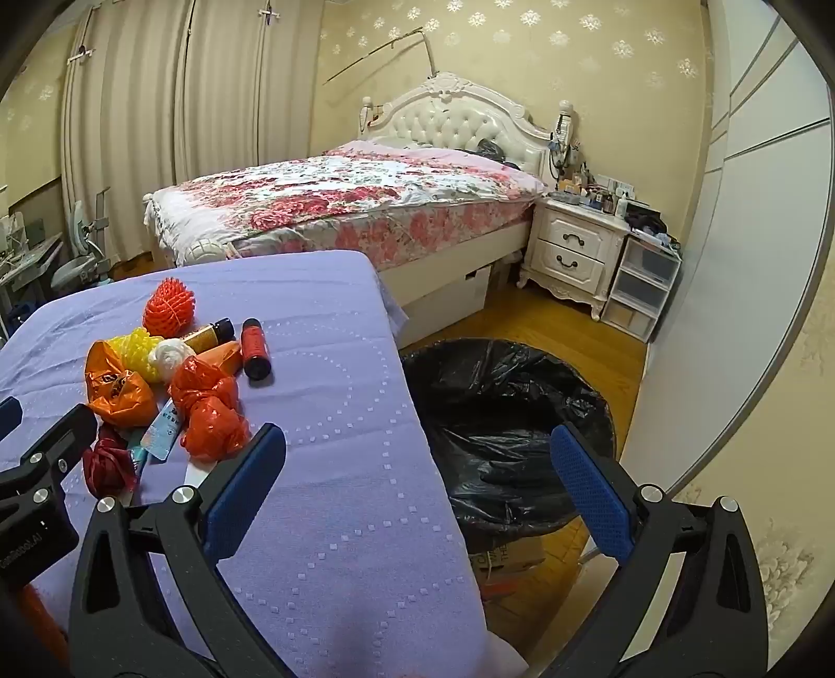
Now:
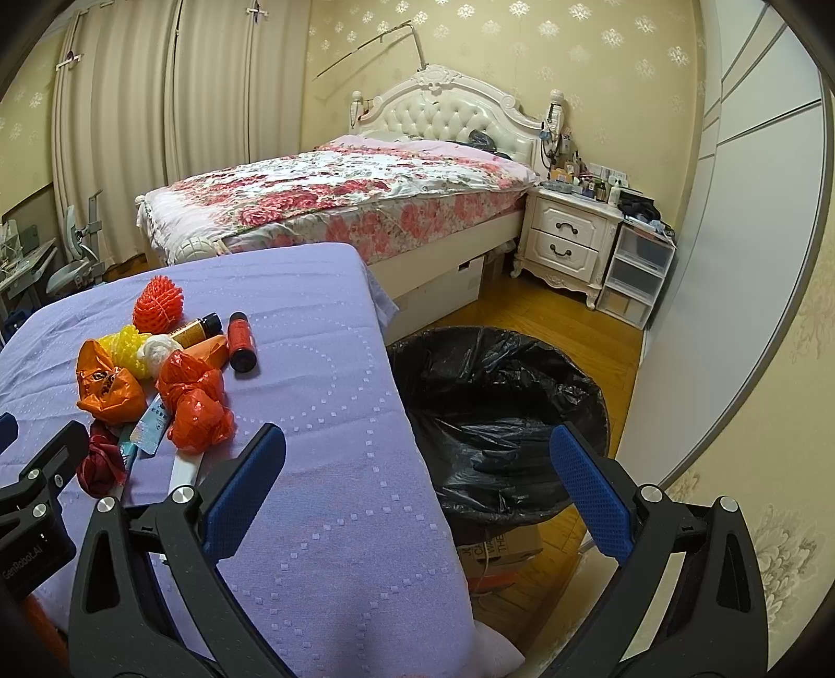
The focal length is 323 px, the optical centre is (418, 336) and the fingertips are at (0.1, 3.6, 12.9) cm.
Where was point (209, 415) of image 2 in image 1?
[225, 424]
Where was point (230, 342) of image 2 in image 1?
[244, 349]
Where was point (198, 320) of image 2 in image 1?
[210, 325]
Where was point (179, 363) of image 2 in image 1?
[193, 369]
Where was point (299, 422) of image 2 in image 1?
[315, 432]
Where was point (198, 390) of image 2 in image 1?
[212, 398]
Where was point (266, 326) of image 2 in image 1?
[279, 333]
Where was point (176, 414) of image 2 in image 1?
[190, 421]
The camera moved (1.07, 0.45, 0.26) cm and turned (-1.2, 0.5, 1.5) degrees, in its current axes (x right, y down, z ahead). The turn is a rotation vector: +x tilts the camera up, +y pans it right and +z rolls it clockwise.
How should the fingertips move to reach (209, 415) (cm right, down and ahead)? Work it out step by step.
Match in image 1: (225, 424)
Lens distortion: too large to triangulate
Depth ≈ 16.9 cm
Right of the camera ≈ -13.3 cm
Down from the camera ≈ 5.0 cm
From the fingertips = (right, down, depth) - fingertips = (-13.3, 5.0, 16.9) - (0.1, 3.6, 12.9) = (-13.4, 1.4, 4.0) cm
Would closing now pinch that exact spot? no
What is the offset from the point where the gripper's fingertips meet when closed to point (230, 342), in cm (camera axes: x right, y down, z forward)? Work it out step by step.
Match in image 1: (244, 349)
Lens distortion: too large to triangulate
Depth ≈ 24.2 cm
Right of the camera ≈ -16.1 cm
Down from the camera ≈ 0.5 cm
From the fingertips = (right, down, depth) - fingertips = (-16.1, 0.5, 24.2) - (0.1, 3.6, 12.9) = (-16.2, -3.1, 11.3) cm
Would closing now pinch that exact spot? no
